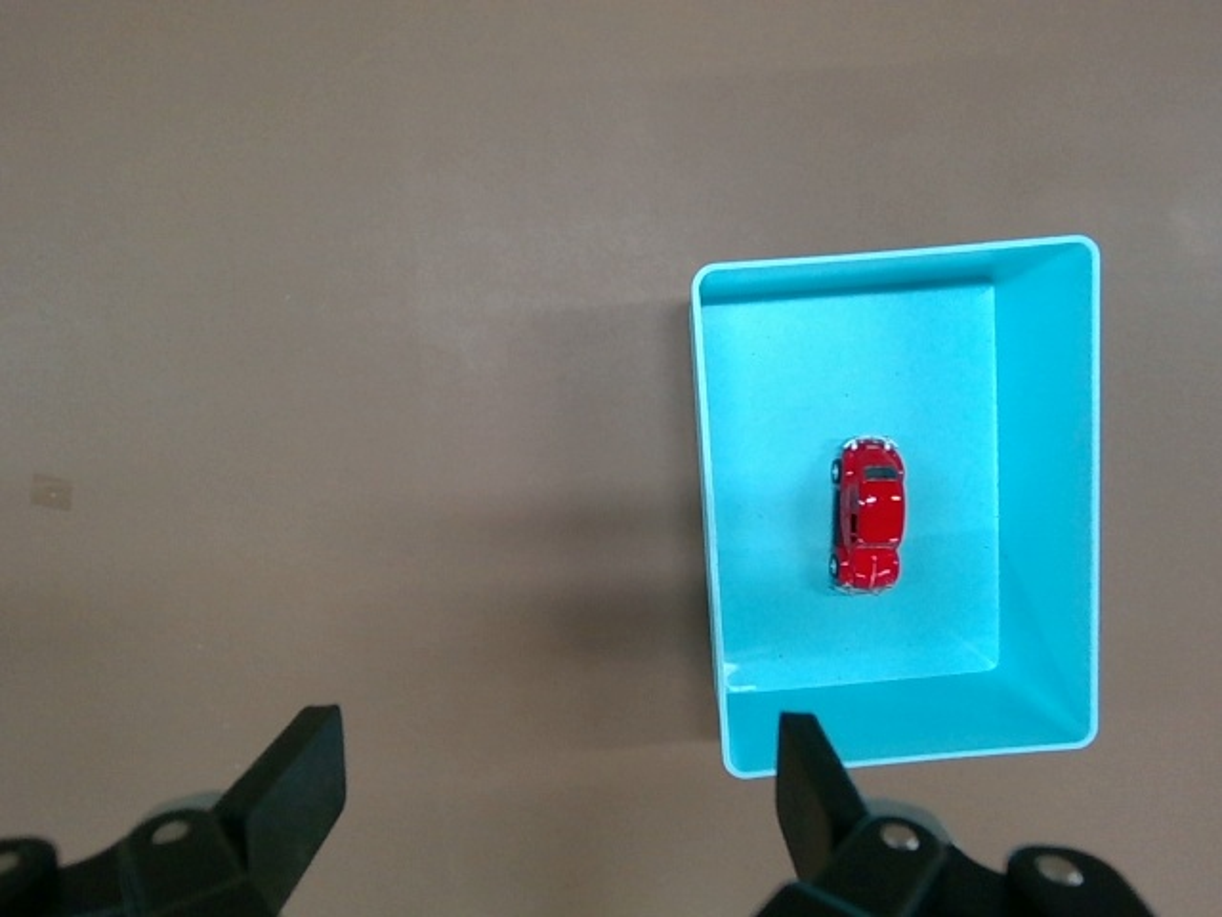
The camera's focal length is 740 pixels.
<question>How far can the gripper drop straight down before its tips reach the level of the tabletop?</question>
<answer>15.0 inches</answer>
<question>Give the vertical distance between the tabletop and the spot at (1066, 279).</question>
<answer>3.3 inches</answer>
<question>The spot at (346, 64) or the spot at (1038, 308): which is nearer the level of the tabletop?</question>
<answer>the spot at (346, 64)</answer>
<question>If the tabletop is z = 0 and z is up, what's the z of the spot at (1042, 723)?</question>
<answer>3.0 inches</answer>
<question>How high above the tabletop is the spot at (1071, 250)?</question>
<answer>3.6 inches</answer>
